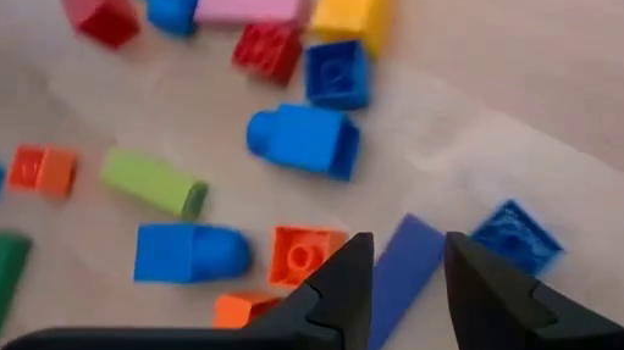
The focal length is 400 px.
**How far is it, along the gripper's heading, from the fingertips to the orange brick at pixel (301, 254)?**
82mm

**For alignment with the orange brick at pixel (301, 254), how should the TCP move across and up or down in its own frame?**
47mm left, 53mm down

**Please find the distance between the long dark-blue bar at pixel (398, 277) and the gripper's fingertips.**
87mm

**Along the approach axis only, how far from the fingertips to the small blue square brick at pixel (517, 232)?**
58mm

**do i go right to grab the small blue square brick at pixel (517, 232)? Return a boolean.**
True

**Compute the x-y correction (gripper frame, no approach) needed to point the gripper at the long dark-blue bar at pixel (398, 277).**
3mm right, 56mm down

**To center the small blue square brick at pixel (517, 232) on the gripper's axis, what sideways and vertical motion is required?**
53mm right, 27mm down

